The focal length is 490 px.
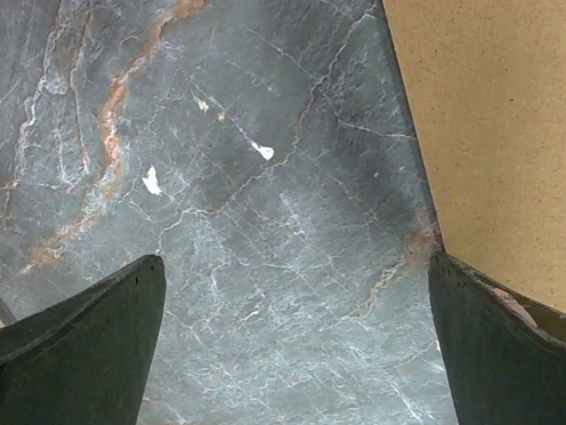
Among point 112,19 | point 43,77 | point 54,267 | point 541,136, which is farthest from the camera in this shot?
point 54,267

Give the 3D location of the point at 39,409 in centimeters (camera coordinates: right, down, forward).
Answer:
(-3.9, 3.1, 8.0)

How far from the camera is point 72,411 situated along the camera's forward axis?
9.1 cm

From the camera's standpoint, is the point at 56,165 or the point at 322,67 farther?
the point at 56,165

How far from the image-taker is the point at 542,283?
13.9 centimetres

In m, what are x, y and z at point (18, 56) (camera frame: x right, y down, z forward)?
(-0.093, -0.055, 0.175)

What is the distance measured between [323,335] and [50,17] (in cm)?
14.2

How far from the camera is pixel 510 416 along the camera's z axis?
0.091 metres

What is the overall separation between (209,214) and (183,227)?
1.4 cm

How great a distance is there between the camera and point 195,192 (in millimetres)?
172

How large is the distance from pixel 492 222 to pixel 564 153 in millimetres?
26

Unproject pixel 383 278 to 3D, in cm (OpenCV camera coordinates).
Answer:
(3.3, 2.1, 15.9)

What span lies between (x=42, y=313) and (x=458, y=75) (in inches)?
4.33

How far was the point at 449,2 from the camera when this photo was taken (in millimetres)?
117

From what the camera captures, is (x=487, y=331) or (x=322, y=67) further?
(x=322, y=67)

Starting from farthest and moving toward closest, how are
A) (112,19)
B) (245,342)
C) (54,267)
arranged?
(54,267)
(245,342)
(112,19)

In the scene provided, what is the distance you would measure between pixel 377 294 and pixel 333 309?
1.8 centimetres

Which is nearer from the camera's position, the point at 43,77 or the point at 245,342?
the point at 43,77

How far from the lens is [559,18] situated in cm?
10.9

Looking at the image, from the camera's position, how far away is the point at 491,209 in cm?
13.5

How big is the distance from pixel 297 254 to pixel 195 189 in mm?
42

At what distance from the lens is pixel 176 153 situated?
16.8 centimetres

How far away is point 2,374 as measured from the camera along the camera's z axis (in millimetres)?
71
